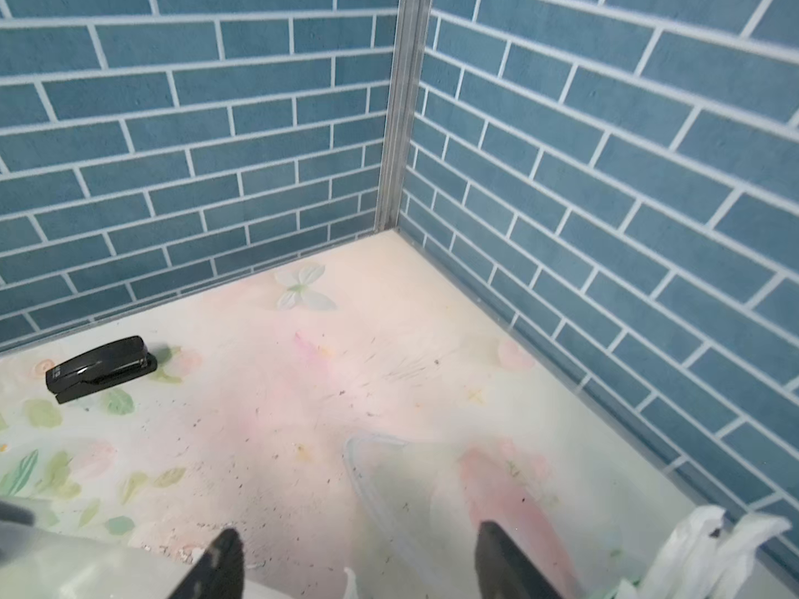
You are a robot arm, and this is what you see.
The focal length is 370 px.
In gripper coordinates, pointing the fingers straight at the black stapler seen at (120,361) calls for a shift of 266 mm to the left and 137 mm down.
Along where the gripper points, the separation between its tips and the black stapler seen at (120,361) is 302 mm.
